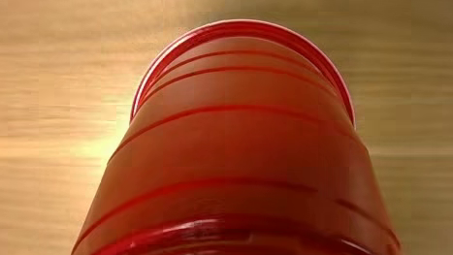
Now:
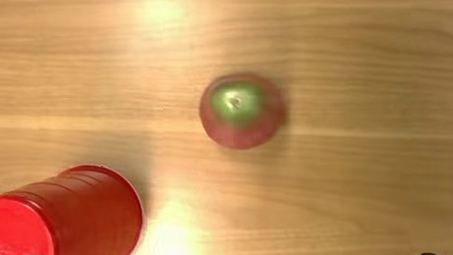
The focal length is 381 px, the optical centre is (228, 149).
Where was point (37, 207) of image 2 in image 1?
moved
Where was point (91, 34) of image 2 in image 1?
out of view
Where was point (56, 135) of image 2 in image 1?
out of view
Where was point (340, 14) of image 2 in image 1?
out of view
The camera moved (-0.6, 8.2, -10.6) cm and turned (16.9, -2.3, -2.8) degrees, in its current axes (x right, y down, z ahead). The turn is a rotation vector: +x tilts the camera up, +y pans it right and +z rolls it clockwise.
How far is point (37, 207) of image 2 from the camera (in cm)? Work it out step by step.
Same point in image 1: it moved, so can't triangulate
Estimated depth ≈ 21.3 cm
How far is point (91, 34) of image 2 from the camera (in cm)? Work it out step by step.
Same point in image 1: out of view, so can't triangulate
Estimated depth ≈ 32.6 cm
